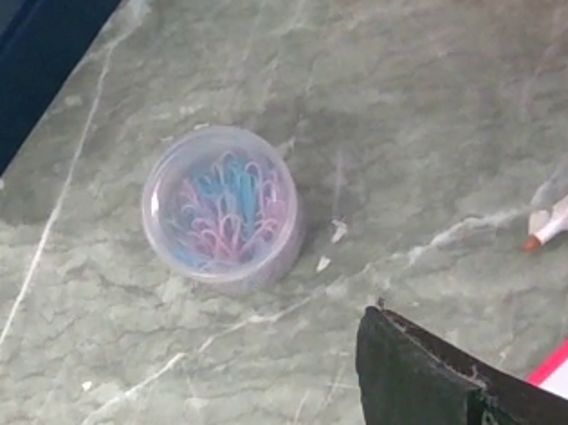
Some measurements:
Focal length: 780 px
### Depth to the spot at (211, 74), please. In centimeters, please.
36.4

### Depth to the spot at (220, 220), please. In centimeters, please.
29.9

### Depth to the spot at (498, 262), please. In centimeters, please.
32.9

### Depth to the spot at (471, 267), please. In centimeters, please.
33.0

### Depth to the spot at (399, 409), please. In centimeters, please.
12.4

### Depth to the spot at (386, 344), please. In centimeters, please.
13.2

